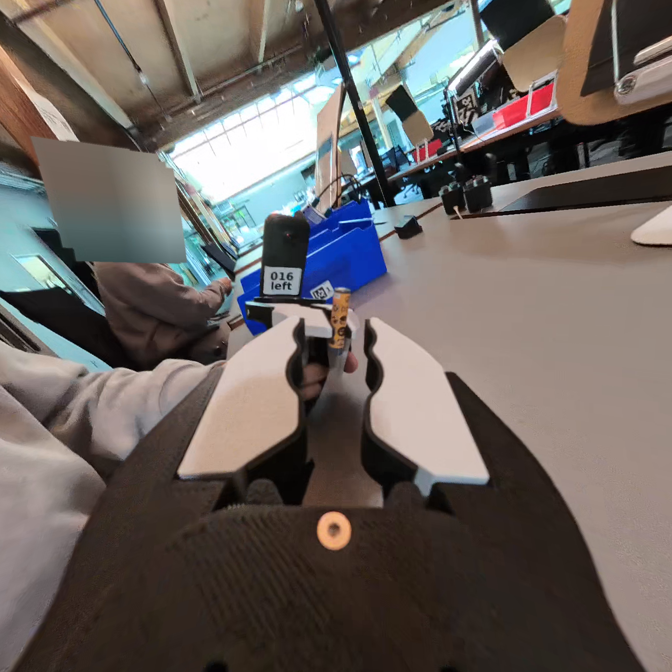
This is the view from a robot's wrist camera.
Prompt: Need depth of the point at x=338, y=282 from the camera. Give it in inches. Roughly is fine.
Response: approximately 21 in

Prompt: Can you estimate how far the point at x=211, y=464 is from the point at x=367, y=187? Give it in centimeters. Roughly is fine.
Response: approximately 470 cm

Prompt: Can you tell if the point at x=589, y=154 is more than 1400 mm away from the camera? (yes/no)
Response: yes

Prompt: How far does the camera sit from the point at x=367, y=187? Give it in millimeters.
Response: approximately 4172 mm

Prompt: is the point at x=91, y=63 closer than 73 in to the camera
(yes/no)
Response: no

